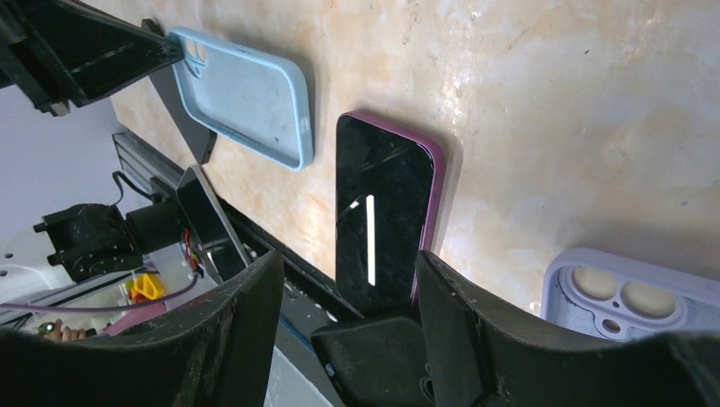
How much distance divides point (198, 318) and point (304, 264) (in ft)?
0.817

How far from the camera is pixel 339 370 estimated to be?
0.318 m

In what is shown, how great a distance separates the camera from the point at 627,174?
12.7 centimetres

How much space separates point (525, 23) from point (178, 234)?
497 mm

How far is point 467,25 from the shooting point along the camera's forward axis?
0.491 feet

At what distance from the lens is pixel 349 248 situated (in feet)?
0.820

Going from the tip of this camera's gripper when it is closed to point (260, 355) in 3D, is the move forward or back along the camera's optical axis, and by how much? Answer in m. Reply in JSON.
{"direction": "back", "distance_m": 0.039}

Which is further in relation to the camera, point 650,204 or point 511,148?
point 511,148

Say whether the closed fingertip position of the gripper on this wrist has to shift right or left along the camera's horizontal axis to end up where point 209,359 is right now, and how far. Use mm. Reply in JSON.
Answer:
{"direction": "left", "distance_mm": 26}

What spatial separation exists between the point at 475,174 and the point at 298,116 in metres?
0.118

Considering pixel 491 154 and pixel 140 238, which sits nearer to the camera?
pixel 491 154

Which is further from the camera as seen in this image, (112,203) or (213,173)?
(112,203)

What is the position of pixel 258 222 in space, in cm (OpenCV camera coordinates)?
(-10.0, 1.6, 36.3)

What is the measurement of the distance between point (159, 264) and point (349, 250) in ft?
2.192

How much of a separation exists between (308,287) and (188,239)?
0.259 metres

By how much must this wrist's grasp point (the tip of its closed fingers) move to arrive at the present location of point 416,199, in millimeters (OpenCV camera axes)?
(33, -24, 41)

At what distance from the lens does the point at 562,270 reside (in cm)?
15.3

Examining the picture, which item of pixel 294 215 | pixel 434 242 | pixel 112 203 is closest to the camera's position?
pixel 434 242

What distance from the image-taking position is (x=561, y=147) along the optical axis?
0.459ft

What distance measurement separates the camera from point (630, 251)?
13.5cm

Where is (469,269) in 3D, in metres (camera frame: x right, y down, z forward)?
(0.057, 0.033, 0.192)

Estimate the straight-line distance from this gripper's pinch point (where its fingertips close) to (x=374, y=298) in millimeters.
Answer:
109

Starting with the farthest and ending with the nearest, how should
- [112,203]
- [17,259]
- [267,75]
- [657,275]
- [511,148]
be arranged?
[112,203] → [17,259] → [267,75] → [511,148] → [657,275]

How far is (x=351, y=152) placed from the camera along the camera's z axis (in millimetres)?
213

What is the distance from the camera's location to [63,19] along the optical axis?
0.237m

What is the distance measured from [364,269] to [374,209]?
50 mm

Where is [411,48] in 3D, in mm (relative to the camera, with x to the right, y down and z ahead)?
(24, -74, 172)
